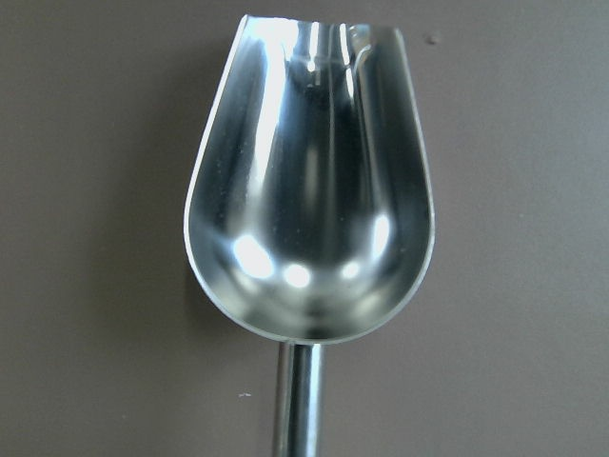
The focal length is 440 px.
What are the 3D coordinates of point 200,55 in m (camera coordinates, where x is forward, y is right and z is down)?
(0.212, -0.051, -0.083)

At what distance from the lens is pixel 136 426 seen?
214mm

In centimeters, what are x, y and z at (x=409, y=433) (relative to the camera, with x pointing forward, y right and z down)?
(21.6, 5.1, 10.2)

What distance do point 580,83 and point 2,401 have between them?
322 mm

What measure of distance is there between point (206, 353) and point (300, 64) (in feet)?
0.463

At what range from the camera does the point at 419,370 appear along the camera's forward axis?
0.708 ft

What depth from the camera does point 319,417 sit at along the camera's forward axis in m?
0.215

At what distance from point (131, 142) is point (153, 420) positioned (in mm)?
135

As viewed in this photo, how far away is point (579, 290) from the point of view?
8.53 inches

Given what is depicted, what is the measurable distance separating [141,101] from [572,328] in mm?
238

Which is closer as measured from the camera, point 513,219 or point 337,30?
point 337,30

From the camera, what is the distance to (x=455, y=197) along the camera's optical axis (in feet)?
0.706

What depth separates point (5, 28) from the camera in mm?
211

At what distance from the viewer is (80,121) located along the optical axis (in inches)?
8.33

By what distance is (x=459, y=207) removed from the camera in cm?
21.5

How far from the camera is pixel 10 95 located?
0.211 meters

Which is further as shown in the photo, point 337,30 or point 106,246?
point 106,246

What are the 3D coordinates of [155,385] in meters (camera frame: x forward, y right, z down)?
(0.214, -0.073, 0.077)

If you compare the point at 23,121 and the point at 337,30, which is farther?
the point at 23,121

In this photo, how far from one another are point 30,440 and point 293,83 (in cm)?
21.1
